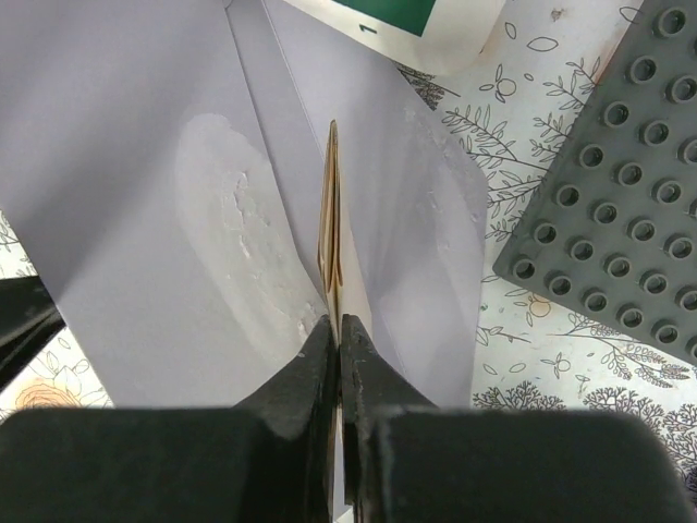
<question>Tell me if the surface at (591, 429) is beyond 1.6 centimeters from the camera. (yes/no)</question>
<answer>yes</answer>
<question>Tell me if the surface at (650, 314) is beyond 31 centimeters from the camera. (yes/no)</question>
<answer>no</answer>
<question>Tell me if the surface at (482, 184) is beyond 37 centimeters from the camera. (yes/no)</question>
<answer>no</answer>
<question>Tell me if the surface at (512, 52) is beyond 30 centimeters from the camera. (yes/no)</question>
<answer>no</answer>
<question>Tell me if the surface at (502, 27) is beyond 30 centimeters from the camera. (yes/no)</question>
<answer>no</answer>
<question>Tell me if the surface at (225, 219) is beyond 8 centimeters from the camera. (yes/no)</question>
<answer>yes</answer>
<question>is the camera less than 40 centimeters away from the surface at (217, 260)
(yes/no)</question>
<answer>yes</answer>
